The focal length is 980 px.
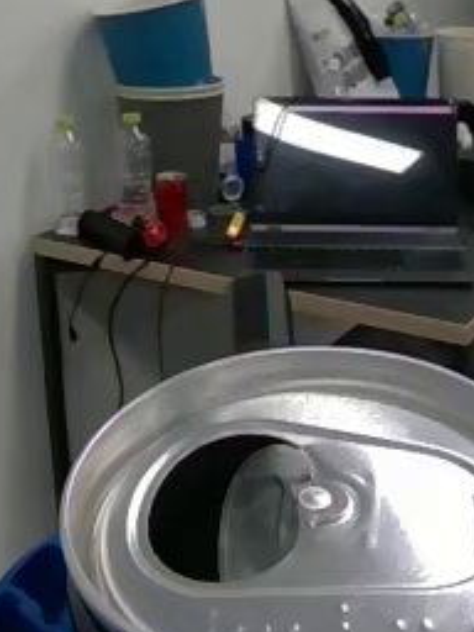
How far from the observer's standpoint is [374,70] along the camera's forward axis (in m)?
2.338

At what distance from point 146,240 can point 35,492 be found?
0.564 m

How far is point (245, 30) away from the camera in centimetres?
211.4

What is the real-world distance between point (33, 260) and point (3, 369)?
191mm

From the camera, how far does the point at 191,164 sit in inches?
67.93

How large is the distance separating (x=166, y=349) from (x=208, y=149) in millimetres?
378

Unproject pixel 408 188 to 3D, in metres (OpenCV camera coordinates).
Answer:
(0.290, -0.215, 1.613)

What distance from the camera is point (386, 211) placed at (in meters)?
1.609

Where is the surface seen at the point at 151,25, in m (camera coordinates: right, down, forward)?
(-0.143, -0.490, 1.613)

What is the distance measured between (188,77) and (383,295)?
56.4 centimetres

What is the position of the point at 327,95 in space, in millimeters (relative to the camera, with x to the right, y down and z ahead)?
(214, -525, 2260)

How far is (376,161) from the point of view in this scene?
1.628 metres

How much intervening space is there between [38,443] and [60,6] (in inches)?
30.69

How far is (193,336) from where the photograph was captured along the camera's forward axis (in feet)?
5.816

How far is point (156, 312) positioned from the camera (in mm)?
1806

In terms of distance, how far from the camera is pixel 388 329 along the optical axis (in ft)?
4.789

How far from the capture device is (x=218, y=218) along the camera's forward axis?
1716mm
